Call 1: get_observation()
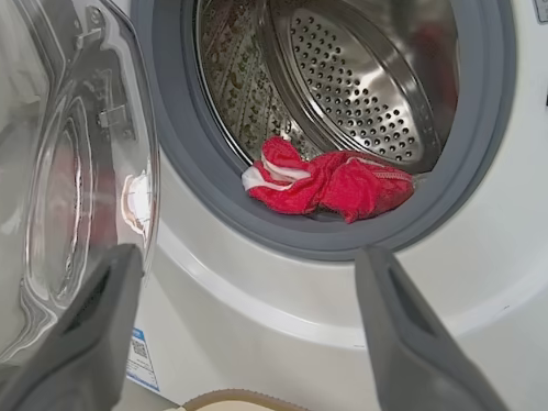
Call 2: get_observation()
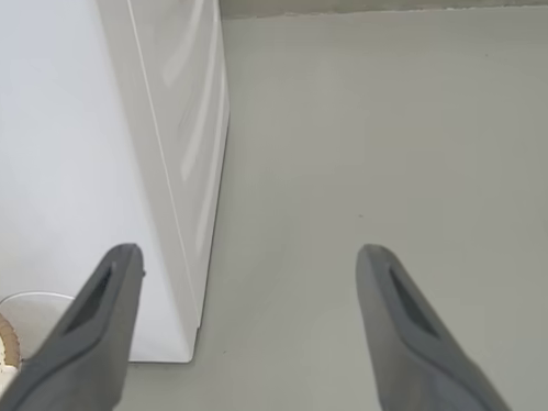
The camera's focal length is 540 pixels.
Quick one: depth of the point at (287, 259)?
About 60.9 cm from the camera.
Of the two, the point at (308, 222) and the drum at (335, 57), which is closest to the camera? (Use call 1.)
Closer: the point at (308, 222)
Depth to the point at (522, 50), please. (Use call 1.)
32.8 cm.
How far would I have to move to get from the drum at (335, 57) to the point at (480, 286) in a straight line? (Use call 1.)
About 47.3 cm apart.
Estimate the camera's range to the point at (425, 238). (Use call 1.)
It's about 41.6 cm away.
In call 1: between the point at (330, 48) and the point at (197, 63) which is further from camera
The more distant is the point at (330, 48).
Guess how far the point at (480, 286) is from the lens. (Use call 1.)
About 40.2 cm from the camera.
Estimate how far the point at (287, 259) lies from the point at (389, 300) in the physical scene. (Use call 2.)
I get 51.7 cm.
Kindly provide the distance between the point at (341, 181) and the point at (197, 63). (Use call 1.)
Roughly 19.2 cm in a straight line.
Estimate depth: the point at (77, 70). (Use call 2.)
The point at (77, 70) sits about 28.2 cm away.
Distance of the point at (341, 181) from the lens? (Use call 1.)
Depth: 51.0 cm.
